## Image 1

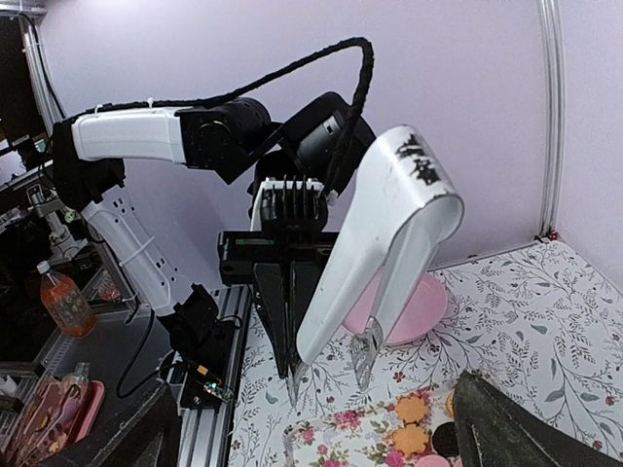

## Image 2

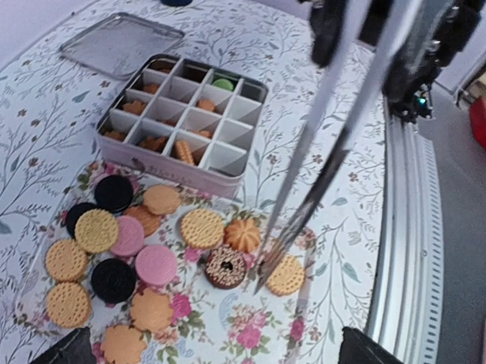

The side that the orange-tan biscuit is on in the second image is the left.
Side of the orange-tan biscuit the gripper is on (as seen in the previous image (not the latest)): left
